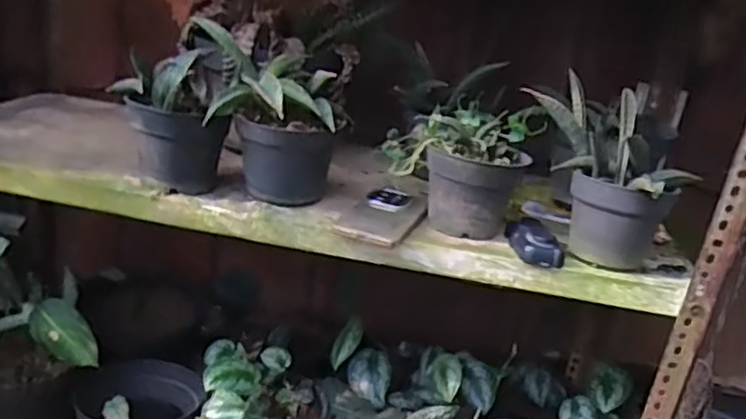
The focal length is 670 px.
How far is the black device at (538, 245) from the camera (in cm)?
78.9
